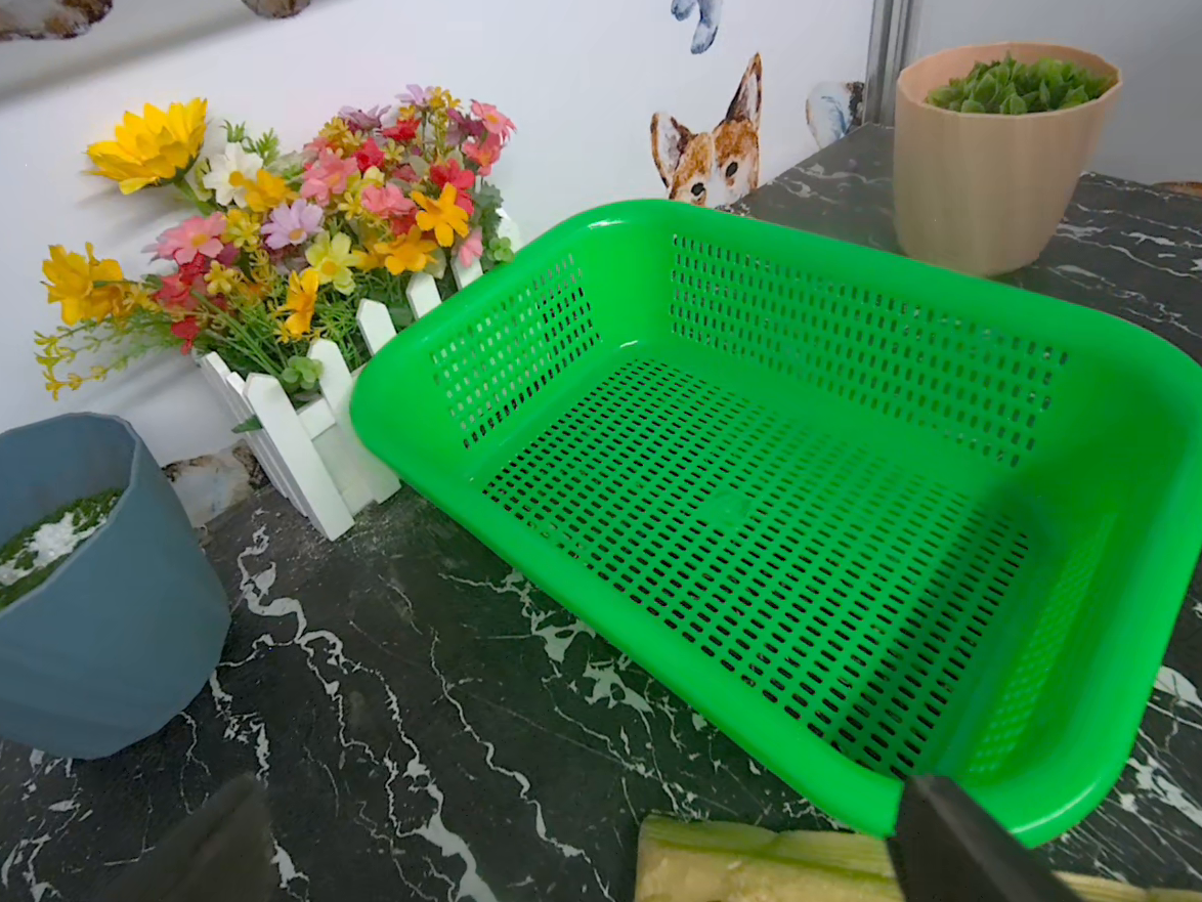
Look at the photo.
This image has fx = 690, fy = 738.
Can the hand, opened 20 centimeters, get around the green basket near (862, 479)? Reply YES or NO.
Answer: NO
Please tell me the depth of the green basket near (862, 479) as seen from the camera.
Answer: Roughly 40.9 centimeters
